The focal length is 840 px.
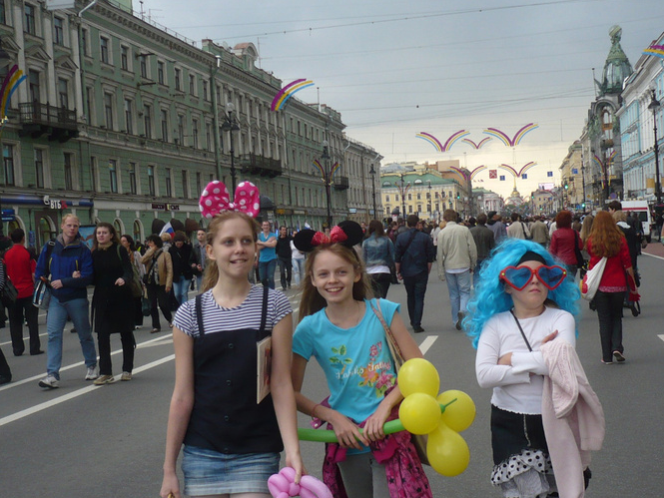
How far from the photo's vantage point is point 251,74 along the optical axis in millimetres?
64852

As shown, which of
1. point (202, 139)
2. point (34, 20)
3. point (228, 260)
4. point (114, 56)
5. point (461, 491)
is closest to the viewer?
point (228, 260)

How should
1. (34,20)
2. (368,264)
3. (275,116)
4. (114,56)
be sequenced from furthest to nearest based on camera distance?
1. (275,116)
2. (114,56)
3. (34,20)
4. (368,264)

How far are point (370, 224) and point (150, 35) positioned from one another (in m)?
38.5

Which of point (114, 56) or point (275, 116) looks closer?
point (114, 56)

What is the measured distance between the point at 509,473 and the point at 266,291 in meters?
1.23

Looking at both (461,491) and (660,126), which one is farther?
(660,126)

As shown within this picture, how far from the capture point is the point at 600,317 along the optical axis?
9.20m

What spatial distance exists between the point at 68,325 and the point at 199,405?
52.4ft

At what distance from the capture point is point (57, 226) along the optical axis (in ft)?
124

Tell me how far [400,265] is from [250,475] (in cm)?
1070

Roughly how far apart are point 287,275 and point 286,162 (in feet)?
160

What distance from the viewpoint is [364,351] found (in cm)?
323

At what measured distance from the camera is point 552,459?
3225mm

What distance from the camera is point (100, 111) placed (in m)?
43.2

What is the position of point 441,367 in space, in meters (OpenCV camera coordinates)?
(1.24, 1.34, 9.44)

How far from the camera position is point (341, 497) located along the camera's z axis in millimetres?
3356

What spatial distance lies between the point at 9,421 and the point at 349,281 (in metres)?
5.68

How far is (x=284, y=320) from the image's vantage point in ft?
10.1

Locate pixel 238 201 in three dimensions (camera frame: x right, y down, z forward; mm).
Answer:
(-431, -221, 3915)

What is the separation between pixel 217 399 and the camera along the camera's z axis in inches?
118

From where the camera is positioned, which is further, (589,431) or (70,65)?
(70,65)

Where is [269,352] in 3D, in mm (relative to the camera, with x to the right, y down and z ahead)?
(-224, 372, 3027)
